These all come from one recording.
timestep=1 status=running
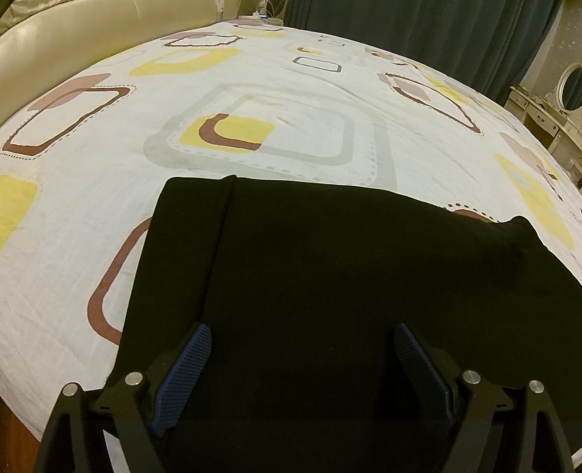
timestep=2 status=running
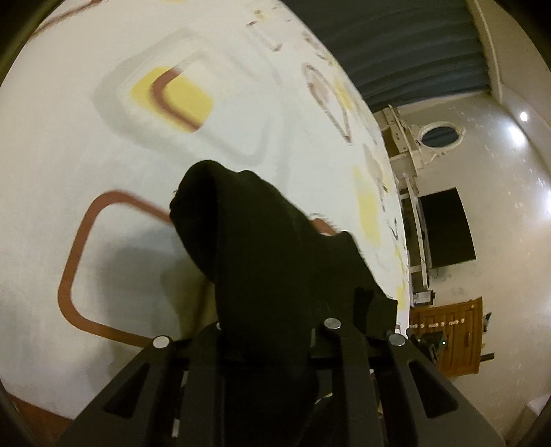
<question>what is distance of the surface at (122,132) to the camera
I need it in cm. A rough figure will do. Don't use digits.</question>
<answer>Twelve centimetres</answer>
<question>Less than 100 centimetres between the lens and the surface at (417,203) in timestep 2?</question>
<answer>No</answer>
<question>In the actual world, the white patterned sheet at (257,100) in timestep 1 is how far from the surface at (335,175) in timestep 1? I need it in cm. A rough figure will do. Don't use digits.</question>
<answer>Seventeen centimetres</answer>
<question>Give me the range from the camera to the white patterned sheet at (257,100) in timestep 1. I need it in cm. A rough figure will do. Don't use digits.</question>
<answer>Thirty centimetres</answer>
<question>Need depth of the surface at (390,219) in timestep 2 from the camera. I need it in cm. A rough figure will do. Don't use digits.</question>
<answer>Seventy-eight centimetres</answer>
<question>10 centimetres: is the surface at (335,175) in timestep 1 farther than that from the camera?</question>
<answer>Yes</answer>
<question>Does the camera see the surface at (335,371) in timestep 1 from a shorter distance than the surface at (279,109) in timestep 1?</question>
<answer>Yes</answer>
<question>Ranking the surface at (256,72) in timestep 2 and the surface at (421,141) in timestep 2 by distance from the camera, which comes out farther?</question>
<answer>The surface at (421,141) in timestep 2</answer>
